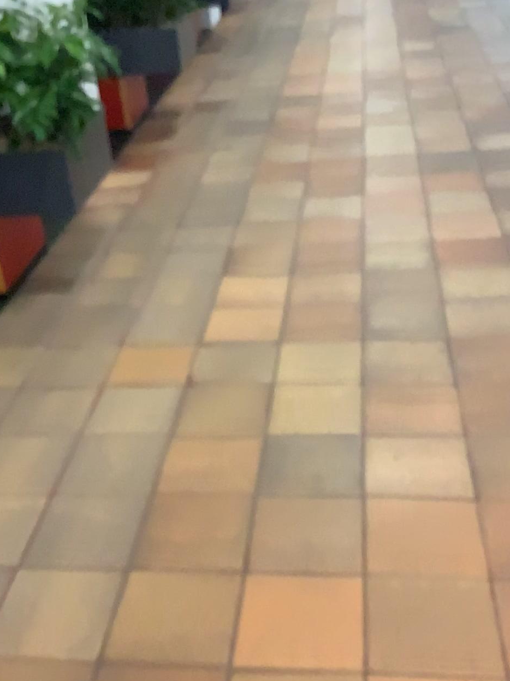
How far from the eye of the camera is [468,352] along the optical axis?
2.58 m

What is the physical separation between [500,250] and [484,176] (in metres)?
0.79

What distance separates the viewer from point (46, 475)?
223 cm

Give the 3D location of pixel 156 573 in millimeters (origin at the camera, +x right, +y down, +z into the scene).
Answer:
(-210, 501, 1891)

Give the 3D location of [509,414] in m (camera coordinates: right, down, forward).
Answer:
(0.65, 0.19, 2.29)

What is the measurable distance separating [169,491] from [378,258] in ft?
4.66

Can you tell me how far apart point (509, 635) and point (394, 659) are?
224 mm

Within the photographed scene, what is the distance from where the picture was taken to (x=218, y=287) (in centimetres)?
312

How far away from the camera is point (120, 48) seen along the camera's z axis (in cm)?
459

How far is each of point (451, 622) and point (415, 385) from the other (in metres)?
0.86

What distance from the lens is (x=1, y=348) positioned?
284 centimetres

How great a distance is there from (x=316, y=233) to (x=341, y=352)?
95 centimetres

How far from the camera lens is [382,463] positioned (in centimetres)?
216

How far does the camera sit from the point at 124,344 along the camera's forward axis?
2798 millimetres

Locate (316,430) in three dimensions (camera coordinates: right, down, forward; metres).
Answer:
(0.16, 0.23, 2.30)

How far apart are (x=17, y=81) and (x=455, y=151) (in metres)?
2.20

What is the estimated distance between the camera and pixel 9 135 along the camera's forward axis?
2.74 metres

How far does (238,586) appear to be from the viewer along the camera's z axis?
184cm
